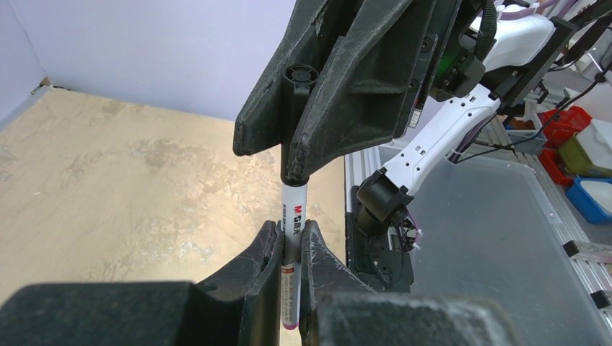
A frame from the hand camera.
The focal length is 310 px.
When pixel (562, 119) and pixel (571, 34) are compared by distance to the camera, the closer is pixel (571, 34).
From the viewpoint of this photo, pixel (45, 218) is 51.2 centimetres away.
Of pixel (538, 208) and pixel (402, 234), the one nearer the lens is pixel (402, 234).
The camera is separated from pixel (213, 202) by 60.0 centimetres.
Looking through the camera, pixel (424, 96) is about 15.5 centimetres away.
